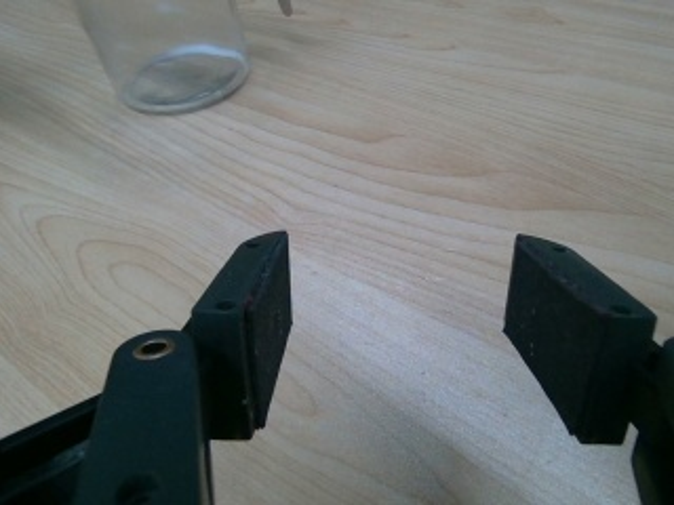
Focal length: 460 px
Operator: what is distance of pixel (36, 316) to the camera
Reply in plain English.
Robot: From where the picture was taken, pixel (36, 316) is about 6.8 in away.
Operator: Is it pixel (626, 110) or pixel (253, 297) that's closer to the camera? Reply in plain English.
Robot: Of pixel (253, 297) and pixel (626, 110), the one nearer the lens is pixel (253, 297).
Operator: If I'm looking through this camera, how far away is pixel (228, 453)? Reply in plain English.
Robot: Pixel (228, 453) sits 5.2 in from the camera.
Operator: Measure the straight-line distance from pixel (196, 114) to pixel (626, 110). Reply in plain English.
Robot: In the real scene, pixel (196, 114) and pixel (626, 110) are separated by 8.8 in, point to point.
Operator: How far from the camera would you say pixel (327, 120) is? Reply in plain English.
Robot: Pixel (327, 120) appears at a camera distance of 9.3 in.
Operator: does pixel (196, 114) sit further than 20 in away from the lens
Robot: no
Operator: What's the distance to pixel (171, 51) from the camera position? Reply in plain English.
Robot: Seen from the camera, pixel (171, 51) lies at a depth of 8.7 in.
